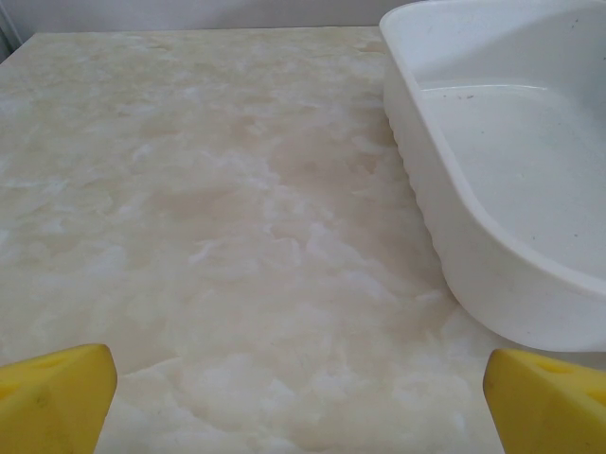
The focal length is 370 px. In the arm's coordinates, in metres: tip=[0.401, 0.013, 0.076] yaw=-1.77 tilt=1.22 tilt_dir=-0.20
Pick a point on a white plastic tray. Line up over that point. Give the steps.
White plastic tray: pixel (495, 84)
Going straight down, the gripper lands at: (296, 436)
Gap right in the picture: about 0.155 m
Gap up in the picture: about 0.247 m
Picture right, in the arm's axes = (cos(yaw), sin(yaw)) = (cos(-1.77), sin(-1.77)) = (-0.198, -0.980)
Picture up, in the arm's axes = (-sin(yaw), cos(yaw)) = (0.980, -0.198)
Move = gap right * picture right + gap up * picture up = 0.155 * (-0.198, -0.980) + 0.247 * (0.980, -0.198) = (0.211, -0.201) m
Target = tip + move = (0.401, 0.013) + (0.211, -0.201) = (0.612, -0.188) m
Distance to move = sqrt(0.211^2 + (-0.201)^2) = 0.291 m
Lined up before moving (within 0.02 m)? 0.291 >= 0.02, so no
